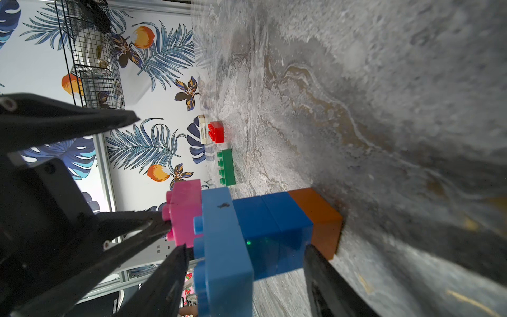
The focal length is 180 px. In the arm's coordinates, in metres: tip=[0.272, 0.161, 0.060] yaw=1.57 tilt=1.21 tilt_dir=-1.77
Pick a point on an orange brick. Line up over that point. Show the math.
Orange brick: pixel (326, 218)
Spot straight below the gripper: (329, 230)
Gap right in the picture ≈ 0.008 m
Gap up in the picture ≈ 0.016 m
Picture right, in the arm's axes = (cos(yaw), sin(yaw)) = (cos(1.57), sin(1.57)) = (0.001, 1.000)
Picture up, in the arm's axes = (-sin(yaw), cos(yaw)) = (-1.000, 0.001)
Move = gap right * picture right + gap up * picture up = 0.008 * (0.001, 1.000) + 0.016 * (-1.000, 0.001) = (-0.016, 0.008) m
New position = tip + move = (0.272, 0.161) + (-0.016, 0.008) = (0.256, 0.169) m
Length of the move = sqrt((-0.016)^2 + 0.008^2) = 0.018 m
Lined up to begin with (within 0.02 m)? 0.018 < 0.02, so yes
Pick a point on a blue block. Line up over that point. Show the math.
Blue block: pixel (259, 227)
Spot straight below the gripper: (329, 230)
Gap right in the picture ≈ 0.001 m
Gap up in the picture ≈ 0.016 m
Picture right, in the arm's axes = (cos(yaw), sin(yaw)) = (cos(1.57), sin(1.57)) = (0.001, 1.000)
Picture up, in the arm's axes = (-sin(yaw), cos(yaw)) = (-1.000, 0.001)
Move = gap right * picture right + gap up * picture up = 0.001 * (0.001, 1.000) + 0.016 * (-1.000, 0.001) = (-0.016, 0.001) m
New position = tip + move = (0.272, 0.161) + (-0.016, 0.001) = (0.256, 0.162) m
Length of the move = sqrt((-0.016)^2 + 0.001^2) = 0.016 m
Lined up to begin with (within 0.02 m)? 0.016 < 0.02, so yes
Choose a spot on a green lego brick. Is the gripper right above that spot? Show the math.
Green lego brick: pixel (226, 164)
Spot straight below the gripper: (329, 230)
Gap right in the picture ≈ -0.220 m
Gap up in the picture ≈ -0.026 m (measured in the arm's xy plane; from this camera angle, the point appears above the landing spot)
Picture right, in the arm's axes = (cos(yaw), sin(yaw)) = (cos(1.57), sin(1.57)) = (0.001, 1.000)
Picture up, in the arm's axes = (-sin(yaw), cos(yaw)) = (-1.000, 0.001)
Move = gap right * picture right + gap up * picture up = -0.220 * (0.001, 1.000) + (-0.026) * (-1.000, 0.001) = (0.026, -0.220) m
New position = tip + move = (0.272, 0.161) + (0.026, -0.220) = (0.298, -0.059) m
Length of the move = sqrt(0.026^2 + (-0.220)^2) = 0.222 m
Lined up (within 0.02 m)? 0.222 >= 0.02, so no
